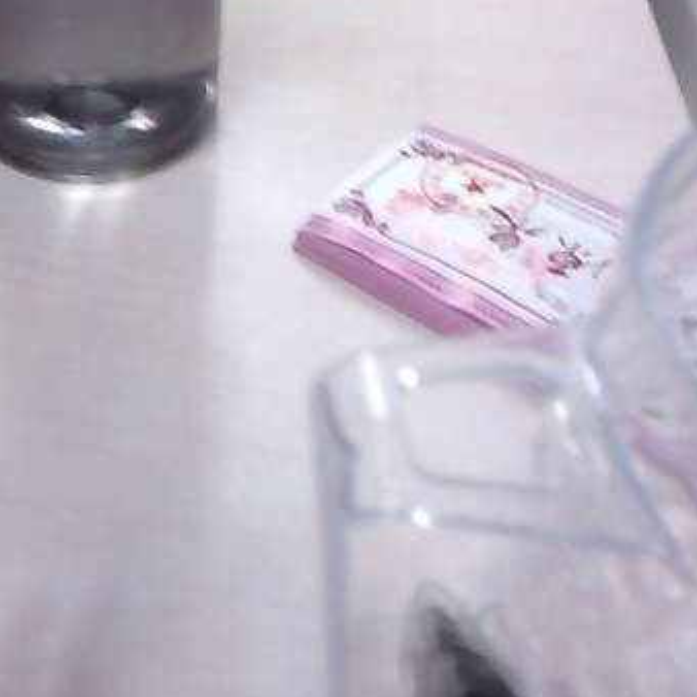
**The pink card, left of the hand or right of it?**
Right

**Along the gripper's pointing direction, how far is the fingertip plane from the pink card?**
~5.3 in

